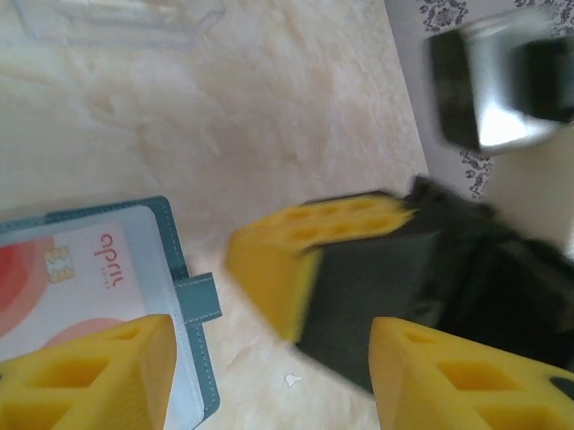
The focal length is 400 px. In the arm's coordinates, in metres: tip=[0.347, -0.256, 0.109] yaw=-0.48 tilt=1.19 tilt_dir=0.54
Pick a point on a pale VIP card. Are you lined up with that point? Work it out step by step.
Pale VIP card: at (50, 291)
Where the gripper would land, going straight down: (70, 352)
Offset right in the image ~ -0.019 m
Offset up in the image ~ 0.017 m
Image right, in the arm's axes = (cos(yaw), sin(yaw)) = (cos(-0.48), sin(-0.48)) = (0.887, -0.462)
Image up, in the arm's axes = (-sin(yaw), cos(yaw)) = (0.462, 0.887)
Move = offset right * image right + offset up * image up = -0.019 * (0.887, -0.462) + 0.017 * (0.462, 0.887) = (-0.009, 0.024) m
Target = tip + move = (0.347, -0.256) + (-0.009, 0.024) = (0.338, -0.232) m
Distance to move = sqrt((-0.009)**2 + 0.024**2) = 0.026 m
Lined up (within 0.02 m)? 0.026 >= 0.02, so no
